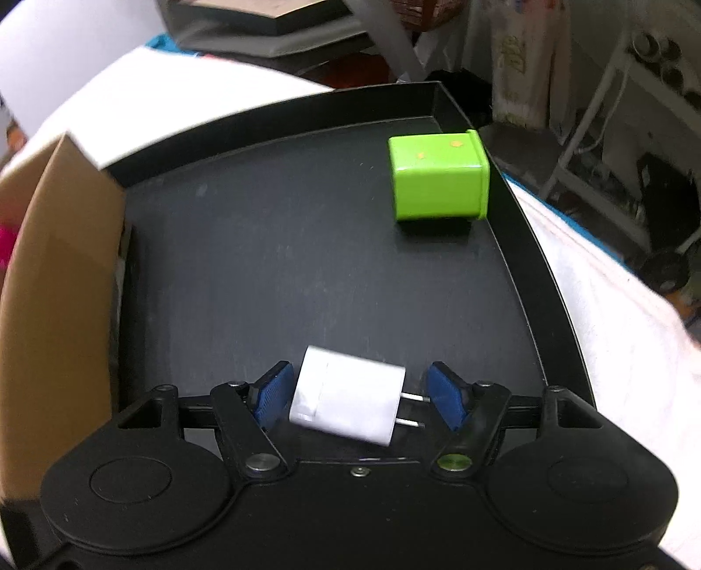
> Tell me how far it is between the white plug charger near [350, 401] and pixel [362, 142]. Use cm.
17.2 centimetres
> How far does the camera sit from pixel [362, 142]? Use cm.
21.6 centimetres
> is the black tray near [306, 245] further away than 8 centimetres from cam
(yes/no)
yes
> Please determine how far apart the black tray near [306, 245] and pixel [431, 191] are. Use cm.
7.5 centimetres
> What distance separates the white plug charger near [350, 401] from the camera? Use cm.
13.2 centimetres
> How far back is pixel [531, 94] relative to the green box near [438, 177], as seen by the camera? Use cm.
23.2 centimetres
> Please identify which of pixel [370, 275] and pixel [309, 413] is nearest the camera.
pixel [309, 413]
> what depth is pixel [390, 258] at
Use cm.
18.0 centimetres
